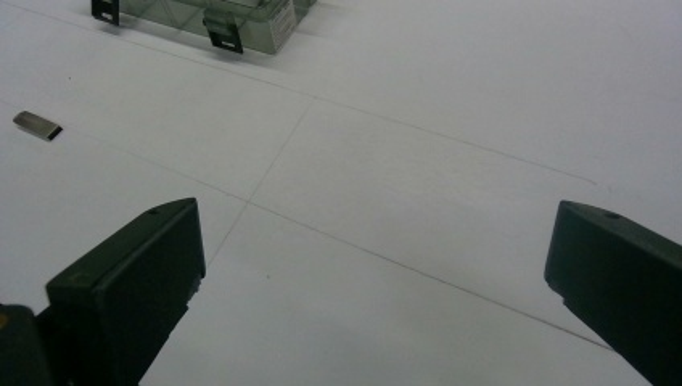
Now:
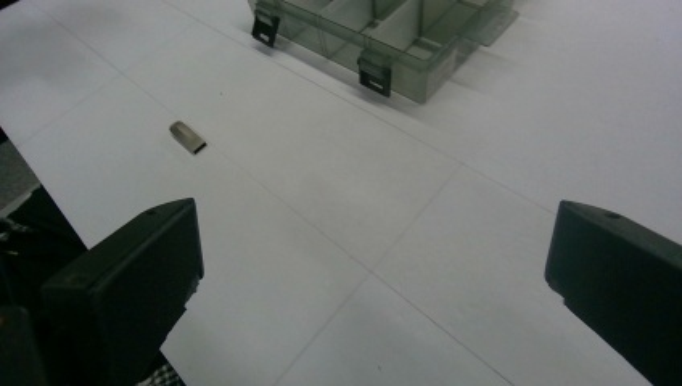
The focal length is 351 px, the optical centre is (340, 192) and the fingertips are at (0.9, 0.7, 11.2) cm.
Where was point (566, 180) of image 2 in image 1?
[402, 93]
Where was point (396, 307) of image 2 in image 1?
[275, 225]
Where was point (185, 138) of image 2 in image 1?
[36, 126]
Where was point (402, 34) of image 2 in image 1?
out of view
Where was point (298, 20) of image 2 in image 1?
out of view
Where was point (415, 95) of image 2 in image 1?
[265, 47]
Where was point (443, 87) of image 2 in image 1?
[290, 38]
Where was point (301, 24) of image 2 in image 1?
[146, 1]
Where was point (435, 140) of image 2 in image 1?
[289, 83]
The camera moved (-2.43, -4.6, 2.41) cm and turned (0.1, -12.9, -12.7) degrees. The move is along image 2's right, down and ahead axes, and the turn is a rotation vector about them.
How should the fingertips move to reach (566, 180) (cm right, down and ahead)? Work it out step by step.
In image 1: (402, 93)
Lens distortion: small
With the camera's turn undone = (402, 93) rotated by (-0.1, 12.9, 12.7) degrees = (510, 113)
Parallax in y = 113 - 180 = -67 px
Pixels from centre = 113 - 192 = -79 px
Depth = (focal length * move down - pixels from centre * move ahead) / parallax = (351 * (-4.6) - (-79) * 2.41) / (-67) = (-1614.6 - (-190.39)) / (-67) = -1424.21 / (-67) = 21.3 cm
Right of the camera ~ 13.9 cm
Down from the camera ~ -0.7 cm
Offset = (right, down, depth) - fingertips = (13.9, -0.7, 21.3) - (0.9, 0.7, 11.2) = (13.0, -1.4, 10.1) cm
Would closing now pinch that exact spot? no
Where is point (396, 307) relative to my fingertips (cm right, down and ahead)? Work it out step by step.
In image 1: (275, 225)
Lens distortion: small
With the camera's turn undone = (275, 225) rotated by (-0.1, 12.9, 12.7) degrees = (349, 219)
Parallax in y = 219 - 307 = -88 px
Pixels from centre = 219 - 192 = 27 px
Depth = (focal length * move down - pixels from centre * move ahead) / parallax = (351 * (-4.6) - 27 * 2.41) / (-88) = (-1614.6 - 65.07) / (-88) = -1679.67 / (-88) = 19.1 cm
Right of the camera = (x - centre x) * depth / focal length = (396 - 340) * 19.1 / 351 = 3.0 cm
Down from the camera = (y - centre y) * depth / focal length = (307 - 192) * 19.1 / 351 = 6.3 cm
Offset = (right, down, depth) - fingertips = (3.0, 6.3, 19.1) - (0.9, 0.7, 11.2) = (2.1, 5.6, 7.9) cm
Would closing now pinch that exact spot? no
